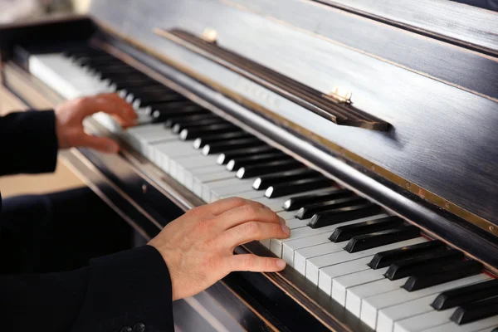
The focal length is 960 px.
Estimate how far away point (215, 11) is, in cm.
156.1
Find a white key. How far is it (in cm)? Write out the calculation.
Pixel: (407, 296)
Edge pixels: (362, 311), (488, 276)
Apparent size = sqrt((488 - 362)^2 + (311 - 276)^2) = 131 px
Physical size ≈ 13.3 cm
Depth = focal length * physical size / apparent size = 960 * 13.3 / 131 = 97.5 cm
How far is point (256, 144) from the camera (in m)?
1.368
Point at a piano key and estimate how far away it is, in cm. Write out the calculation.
Pixel: (349, 256)
Edge pixels: (306, 269), (423, 237)
Apparent size = sqrt((423 - 306)^2 + (269 - 237)^2) = 121 px
Physical size ≈ 13.2 cm
Depth = focal length * physical size / apparent size = 960 * 13.2 / 121 = 104.7 cm
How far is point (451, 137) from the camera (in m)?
1.116
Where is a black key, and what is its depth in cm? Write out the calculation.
Pixel: (405, 253)
Edge pixels: (367, 264), (444, 244)
Apparent size = sqrt((444 - 367)^2 + (264 - 244)^2) = 80 px
Physical size ≈ 8.8 cm
Depth = focal length * physical size / apparent size = 960 * 8.8 / 80 = 105.6 cm
